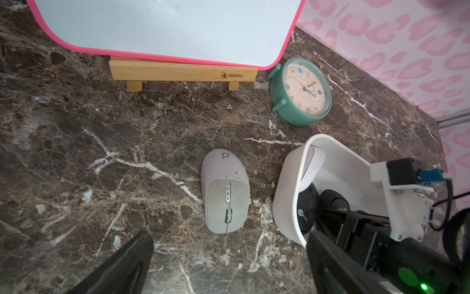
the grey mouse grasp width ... 6 centimetres
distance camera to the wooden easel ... 19 centimetres
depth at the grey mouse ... 21 centimetres
